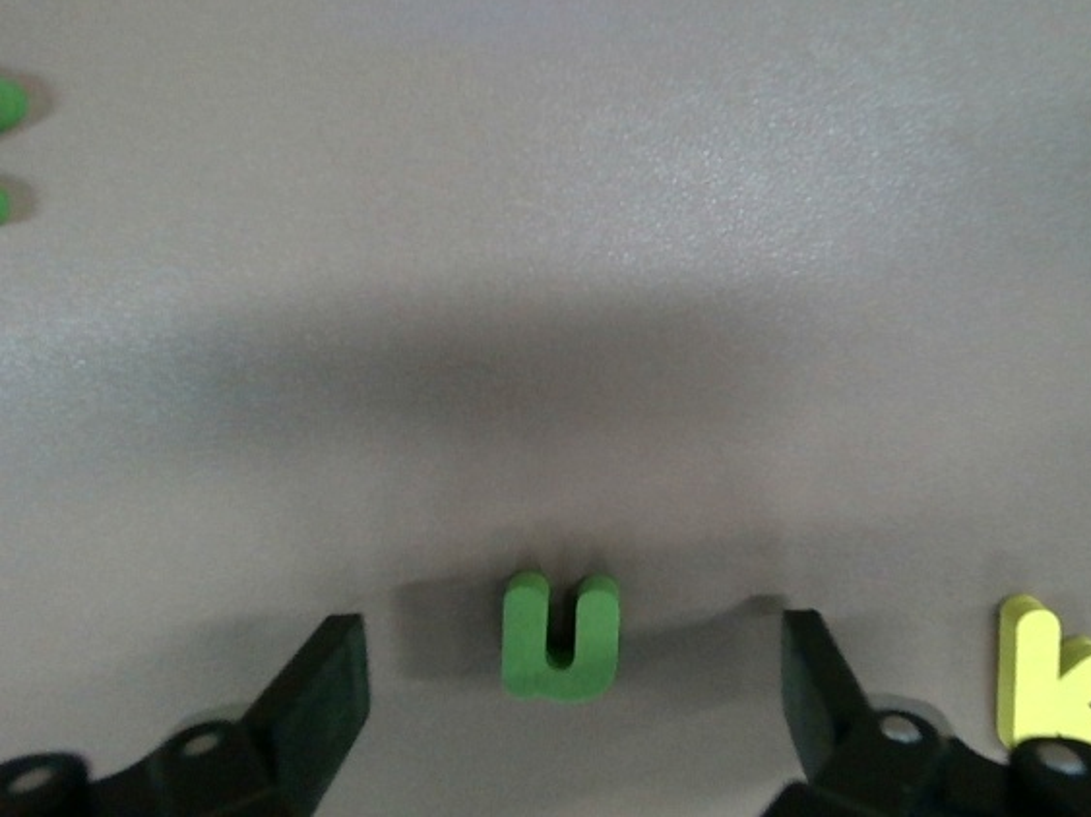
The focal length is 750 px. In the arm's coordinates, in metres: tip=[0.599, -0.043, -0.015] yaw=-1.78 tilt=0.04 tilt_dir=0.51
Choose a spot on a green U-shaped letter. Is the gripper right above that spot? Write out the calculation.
Green U-shaped letter: pixel (562, 680)
Going straight down, the gripper lands at: (574, 628)
Error right in the image ~ -0.001 m
Error up in the image ~ -0.003 m
Image right, in the arm's axes = (cos(yaw), sin(yaw)) = (cos(-1.78), sin(-1.78)) = (-0.208, -0.978)
Image up, in the arm's axes = (-sin(yaw), cos(yaw)) = (0.978, -0.208)
Move = error right * image right + error up * image up = -0.001 * (-0.208, -0.978) + (-0.003) * (0.978, -0.208) = (-0.003, 0.002) m
Goal = tip + move = (0.599, -0.043) + (-0.003, 0.002) = (0.596, -0.041) m
Length of the move = sqrt((-0.003)**2 + 0.002**2) = 0.004 m
Lined up (within 0.02 m)? 0.004 < 0.02, so yes
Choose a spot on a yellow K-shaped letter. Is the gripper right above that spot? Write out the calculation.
Yellow K-shaped letter: pixel (1053, 678)
Going straight down, the gripper lands at: (574, 628)
Error right in the image ~ 0.096 m
Error up in the image ~ -0.004 m
Image right, in the arm's axes = (cos(yaw), sin(yaw)) = (cos(-1.78), sin(-1.78)) = (-0.208, -0.978)
Image up, in the arm's axes = (-sin(yaw), cos(yaw)) = (0.978, -0.208)
Move = error right * image right + error up * image up = 0.096 * (-0.208, -0.978) + (-0.004) * (0.978, -0.208) = (-0.024, -0.093) m
Goal = tip + move = (0.599, -0.043) + (-0.024, -0.093) = (0.575, -0.136) m
Length of the move = sqrt((-0.024)**2 + (-0.093)**2) = 0.096 m
Lined up (within 0.02 m)? 0.096 >= 0.02, so no
